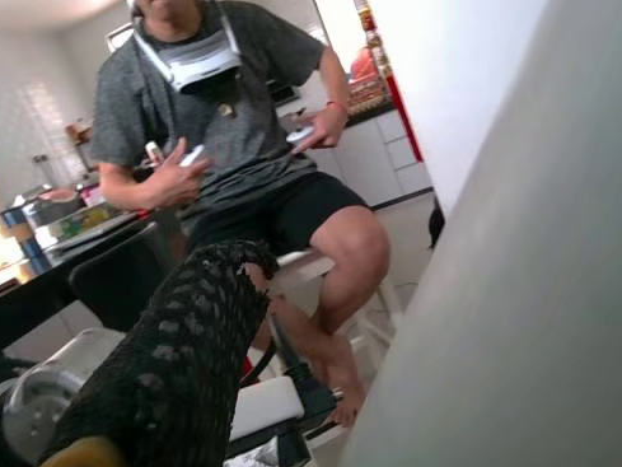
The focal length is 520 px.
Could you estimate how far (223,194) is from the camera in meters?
1.20

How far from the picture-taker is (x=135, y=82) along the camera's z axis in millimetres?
1128

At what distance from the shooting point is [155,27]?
1094 millimetres

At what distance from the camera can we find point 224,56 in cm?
115.7

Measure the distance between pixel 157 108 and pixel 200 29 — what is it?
20.1cm

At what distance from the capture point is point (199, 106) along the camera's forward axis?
118.1cm

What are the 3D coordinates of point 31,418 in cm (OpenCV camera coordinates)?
(-15.8, 10.5, 30.1)

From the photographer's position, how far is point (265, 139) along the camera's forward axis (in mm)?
1236

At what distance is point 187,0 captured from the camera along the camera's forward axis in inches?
41.36

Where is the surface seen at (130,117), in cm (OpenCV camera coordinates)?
(-39.4, -25.4, 113.5)

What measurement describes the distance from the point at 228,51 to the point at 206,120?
16.3 centimetres

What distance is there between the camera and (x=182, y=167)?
1.06 meters

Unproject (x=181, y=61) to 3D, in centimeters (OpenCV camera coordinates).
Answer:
(-28.5, -37.9, 113.5)

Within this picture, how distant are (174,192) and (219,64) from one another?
0.32m

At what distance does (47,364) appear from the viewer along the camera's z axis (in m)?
0.30
